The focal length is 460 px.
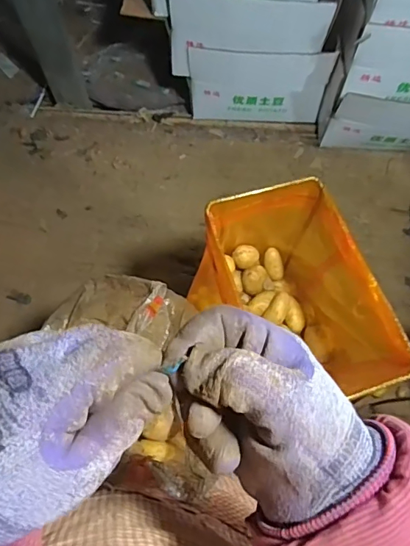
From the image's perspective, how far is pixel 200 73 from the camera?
4.104 ft

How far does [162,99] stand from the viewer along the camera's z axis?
55.31 inches

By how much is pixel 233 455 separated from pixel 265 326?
0.064 meters

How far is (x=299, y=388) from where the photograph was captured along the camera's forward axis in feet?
0.675

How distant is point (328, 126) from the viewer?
127.8 centimetres

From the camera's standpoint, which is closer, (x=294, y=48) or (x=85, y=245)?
(x=294, y=48)

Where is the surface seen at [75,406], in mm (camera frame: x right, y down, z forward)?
(-53, 54, 185)

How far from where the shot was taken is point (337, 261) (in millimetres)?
670

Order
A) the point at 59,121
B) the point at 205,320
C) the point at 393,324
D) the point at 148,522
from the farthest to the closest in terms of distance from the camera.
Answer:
the point at 59,121 → the point at 393,324 → the point at 148,522 → the point at 205,320

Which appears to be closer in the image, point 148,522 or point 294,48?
point 148,522

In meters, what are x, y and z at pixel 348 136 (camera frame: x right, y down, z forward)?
(0.397, -0.380, 1.283)

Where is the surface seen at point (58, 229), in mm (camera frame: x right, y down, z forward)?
(-414, -123, 1278)

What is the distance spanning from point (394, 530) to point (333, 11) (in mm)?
1100

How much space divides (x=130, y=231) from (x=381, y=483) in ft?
3.627

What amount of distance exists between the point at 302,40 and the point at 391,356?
83.7 cm

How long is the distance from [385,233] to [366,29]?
0.512 meters

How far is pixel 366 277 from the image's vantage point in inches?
24.58

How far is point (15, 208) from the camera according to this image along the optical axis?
50.70 inches

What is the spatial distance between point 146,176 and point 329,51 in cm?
59.2

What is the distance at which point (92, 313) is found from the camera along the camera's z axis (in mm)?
607

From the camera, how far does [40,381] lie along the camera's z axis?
0.596 ft

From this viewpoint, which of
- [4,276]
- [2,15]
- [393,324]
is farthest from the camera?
[2,15]
